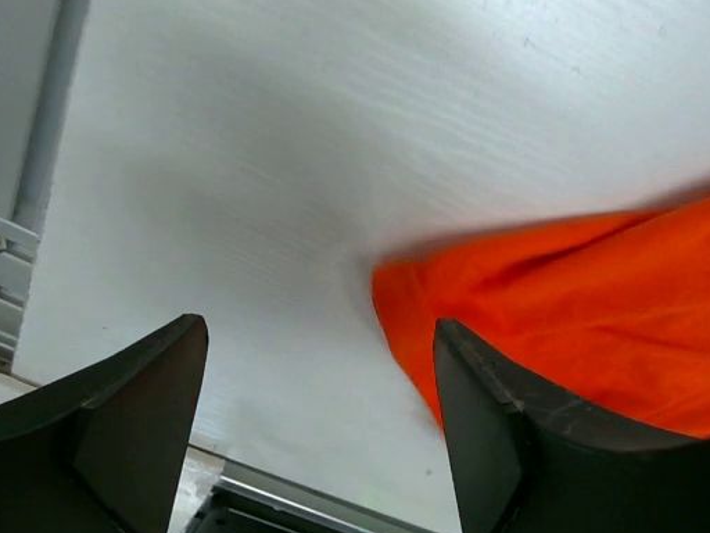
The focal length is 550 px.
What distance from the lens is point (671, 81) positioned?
0.570ft

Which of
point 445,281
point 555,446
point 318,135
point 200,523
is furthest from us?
point 200,523

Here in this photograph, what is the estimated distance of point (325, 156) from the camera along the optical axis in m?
0.193

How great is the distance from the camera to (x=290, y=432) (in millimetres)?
276

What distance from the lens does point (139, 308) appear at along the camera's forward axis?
235mm

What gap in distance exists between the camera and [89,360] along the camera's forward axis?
25.4 centimetres

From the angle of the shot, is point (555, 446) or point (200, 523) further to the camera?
point (200, 523)

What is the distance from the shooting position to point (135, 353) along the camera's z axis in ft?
0.363

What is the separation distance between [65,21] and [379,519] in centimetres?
29.3

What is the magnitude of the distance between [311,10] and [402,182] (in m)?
0.065

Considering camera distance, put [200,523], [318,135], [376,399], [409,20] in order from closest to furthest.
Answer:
[409,20], [318,135], [376,399], [200,523]

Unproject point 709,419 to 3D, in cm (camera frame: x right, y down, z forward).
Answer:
(16.0, 6.9, 24.8)

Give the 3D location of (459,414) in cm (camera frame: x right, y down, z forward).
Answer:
(2.2, 3.2, 11.8)

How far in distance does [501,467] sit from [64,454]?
2.59 inches

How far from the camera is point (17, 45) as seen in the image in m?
0.190

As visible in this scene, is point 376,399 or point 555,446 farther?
point 376,399

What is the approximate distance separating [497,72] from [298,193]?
0.079 meters

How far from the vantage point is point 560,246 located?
20.5 cm

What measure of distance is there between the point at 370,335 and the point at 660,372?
0.123m

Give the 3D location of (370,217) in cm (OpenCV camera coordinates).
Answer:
(0.6, -1.8, 20.6)

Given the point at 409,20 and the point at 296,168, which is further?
the point at 296,168

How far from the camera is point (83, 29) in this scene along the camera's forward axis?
17.1cm

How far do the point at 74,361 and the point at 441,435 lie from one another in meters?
0.182
